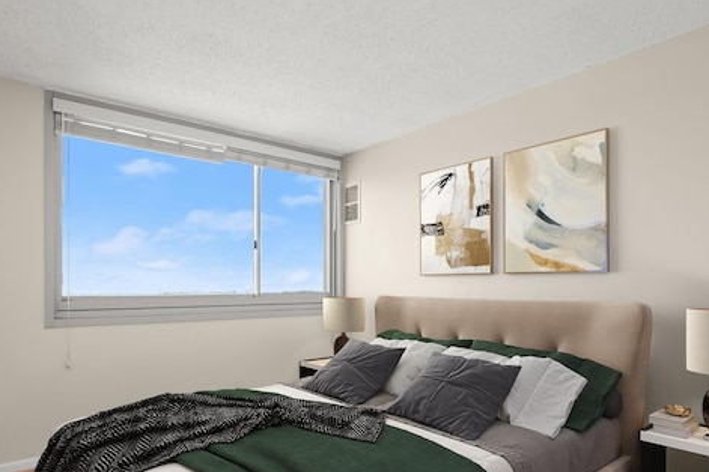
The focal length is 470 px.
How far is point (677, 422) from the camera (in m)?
2.242
